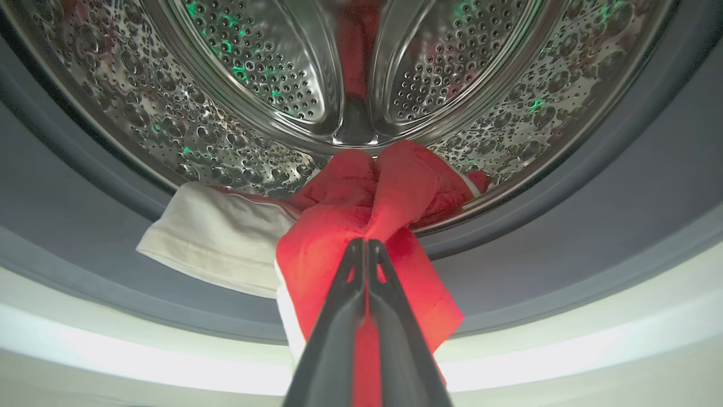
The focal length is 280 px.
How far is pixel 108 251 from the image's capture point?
13.6cm

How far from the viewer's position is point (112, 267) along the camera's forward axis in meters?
0.13

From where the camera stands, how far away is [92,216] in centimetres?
13.8

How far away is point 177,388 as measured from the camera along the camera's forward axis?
19.6 centimetres

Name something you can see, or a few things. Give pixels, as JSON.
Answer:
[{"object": "steel drum", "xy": [253, 56]}, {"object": "grey gasket", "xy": [56, 198]}, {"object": "red garment", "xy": [395, 181]}, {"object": "white garment", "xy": [214, 237]}]

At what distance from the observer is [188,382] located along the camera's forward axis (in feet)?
0.65
